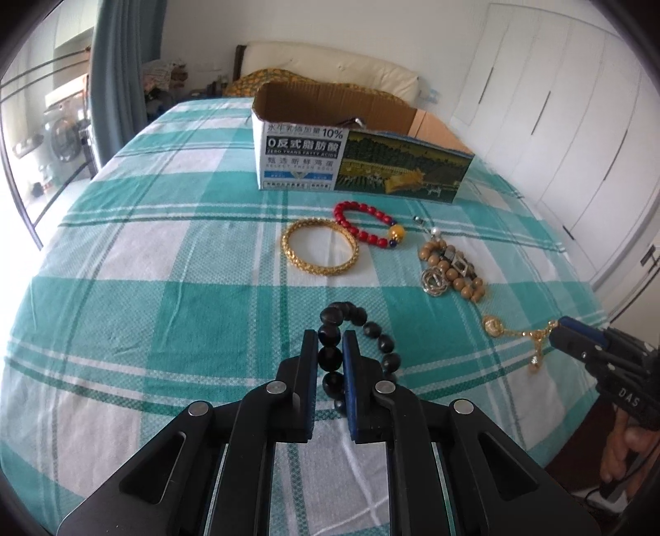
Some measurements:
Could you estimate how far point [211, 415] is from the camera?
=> From where the picture was taken, point [211, 415] is about 0.062 metres away.
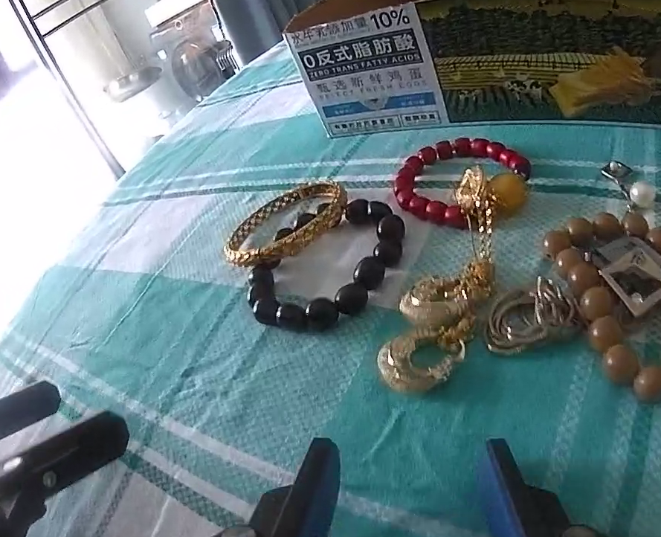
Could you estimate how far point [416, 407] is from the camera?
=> From where the picture was taken, point [416, 407] is about 0.136 metres away.
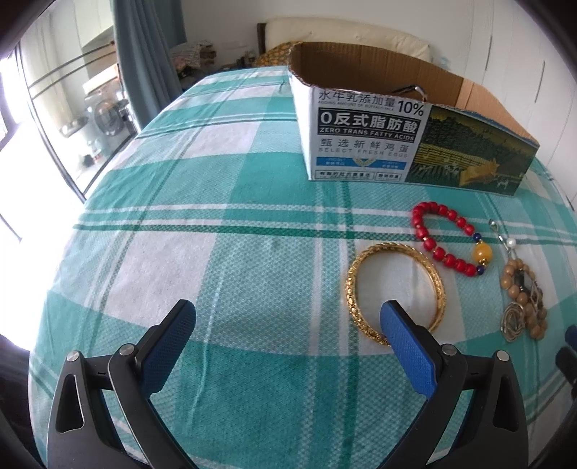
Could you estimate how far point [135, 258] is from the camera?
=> From where the picture was taken, point [135, 258] is about 0.141 metres away.
